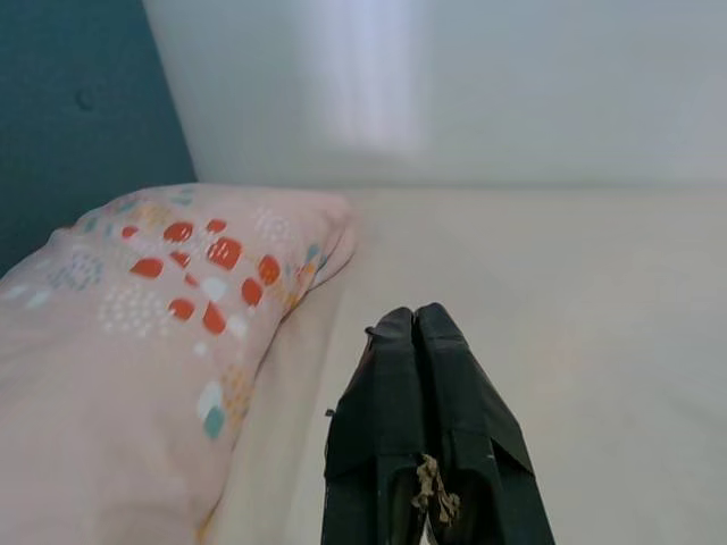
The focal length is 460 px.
3D distance between pixel <345, 211> and pixel <353, 251>:
0.060 m
pixel <49, 351>/pixel <345, 211> closer to camera:
pixel <49, 351>
depth at pixel <606, 401>:
0.422 m
pixel <308, 118> minus pixel <259, 239> depth:
0.342 m
sensor-to-pixel <658, 454> distance:
0.373 m
estimated depth of pixel <353, 251>:
0.688 m
dist pixel <308, 118> to pixel <658, 454>:
0.742 m
